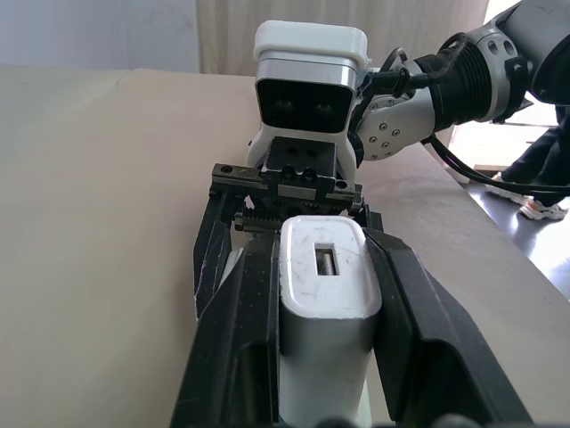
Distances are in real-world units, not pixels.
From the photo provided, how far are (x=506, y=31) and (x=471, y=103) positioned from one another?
5.9 centimetres

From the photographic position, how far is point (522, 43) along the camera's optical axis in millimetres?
241

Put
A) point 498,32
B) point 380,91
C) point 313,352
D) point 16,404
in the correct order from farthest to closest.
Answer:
point 498,32, point 380,91, point 16,404, point 313,352

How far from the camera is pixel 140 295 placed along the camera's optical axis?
0.17 m

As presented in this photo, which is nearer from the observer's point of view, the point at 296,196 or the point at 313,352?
the point at 313,352

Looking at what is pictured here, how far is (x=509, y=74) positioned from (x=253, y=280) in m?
0.26

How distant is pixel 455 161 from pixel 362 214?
0.20 metres

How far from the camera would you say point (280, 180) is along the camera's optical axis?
6.47 inches

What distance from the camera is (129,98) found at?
429 millimetres

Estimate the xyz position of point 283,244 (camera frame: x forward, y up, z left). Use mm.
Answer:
(87, -7, 0)

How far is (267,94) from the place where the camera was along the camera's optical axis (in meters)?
0.15

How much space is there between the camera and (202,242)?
15.1cm

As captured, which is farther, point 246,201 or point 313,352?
point 246,201

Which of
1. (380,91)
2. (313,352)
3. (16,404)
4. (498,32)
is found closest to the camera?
(313,352)

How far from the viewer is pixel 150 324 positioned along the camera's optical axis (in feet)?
0.52

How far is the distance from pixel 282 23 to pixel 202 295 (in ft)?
0.36

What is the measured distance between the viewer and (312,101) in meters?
0.15

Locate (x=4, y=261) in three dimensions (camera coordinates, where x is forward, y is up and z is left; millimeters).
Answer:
(183, -25, 149)

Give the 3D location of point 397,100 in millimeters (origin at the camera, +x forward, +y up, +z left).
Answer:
(242, 80, -78)

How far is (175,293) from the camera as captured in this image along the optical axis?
173mm

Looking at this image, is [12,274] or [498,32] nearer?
[12,274]

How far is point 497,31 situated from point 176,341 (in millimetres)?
288

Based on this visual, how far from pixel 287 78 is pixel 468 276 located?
6.06 inches
